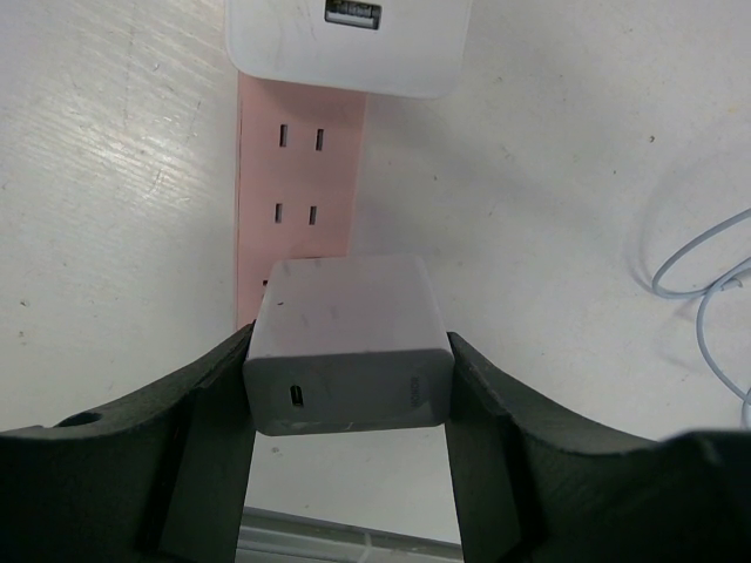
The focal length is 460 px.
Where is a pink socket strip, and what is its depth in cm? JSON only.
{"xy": [299, 164], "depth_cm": 16.3}
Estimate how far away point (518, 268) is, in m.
0.24
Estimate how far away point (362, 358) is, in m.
0.12
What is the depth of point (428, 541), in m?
0.32
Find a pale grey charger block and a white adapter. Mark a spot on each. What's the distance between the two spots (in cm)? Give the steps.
Pale grey charger block: pixel (347, 339), depth ≈ 11.9 cm
White adapter: pixel (352, 41), depth ≈ 10.2 cm
Offset across the image ≈ 6.8 cm
Depth offset = 11.9 - 10.2 = 1.7 cm
Distance = √(offset across the image² + depth offset²) = √(6.8² + 1.7²) = 7.0 cm
